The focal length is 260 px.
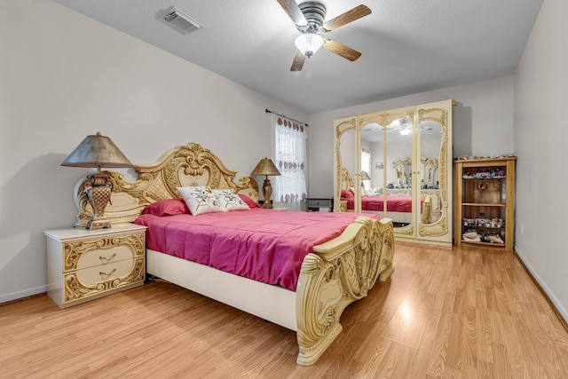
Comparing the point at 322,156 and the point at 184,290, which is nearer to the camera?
the point at 184,290

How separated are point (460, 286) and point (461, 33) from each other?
2522 mm

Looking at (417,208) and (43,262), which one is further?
(417,208)

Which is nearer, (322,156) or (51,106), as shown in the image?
(51,106)

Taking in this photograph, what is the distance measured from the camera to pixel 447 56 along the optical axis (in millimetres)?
3209

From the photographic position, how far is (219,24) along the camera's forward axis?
8.47 feet

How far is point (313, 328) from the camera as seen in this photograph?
1399 millimetres

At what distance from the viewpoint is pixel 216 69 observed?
360cm

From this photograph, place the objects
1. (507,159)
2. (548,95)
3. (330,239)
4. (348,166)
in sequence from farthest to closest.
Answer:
(348,166) > (507,159) > (548,95) > (330,239)

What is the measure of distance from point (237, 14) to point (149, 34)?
1.05 m

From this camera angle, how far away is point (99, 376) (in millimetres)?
1278

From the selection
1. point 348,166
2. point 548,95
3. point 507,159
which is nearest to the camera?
point 548,95

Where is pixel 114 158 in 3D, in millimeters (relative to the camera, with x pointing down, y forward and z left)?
(-260, 2197, 1413)

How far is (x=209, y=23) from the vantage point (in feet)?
8.45

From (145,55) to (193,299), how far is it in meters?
2.66

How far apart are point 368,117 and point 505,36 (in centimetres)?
198

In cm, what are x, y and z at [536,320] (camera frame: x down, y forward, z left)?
(88, 175, -168)

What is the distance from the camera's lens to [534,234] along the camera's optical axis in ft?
8.57

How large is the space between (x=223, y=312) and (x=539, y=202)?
297 cm

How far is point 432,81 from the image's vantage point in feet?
13.0

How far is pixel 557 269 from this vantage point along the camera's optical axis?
1923 mm

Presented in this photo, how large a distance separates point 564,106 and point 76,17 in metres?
4.05

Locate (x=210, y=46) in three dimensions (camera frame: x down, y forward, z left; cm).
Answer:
(-163, 300, 84)
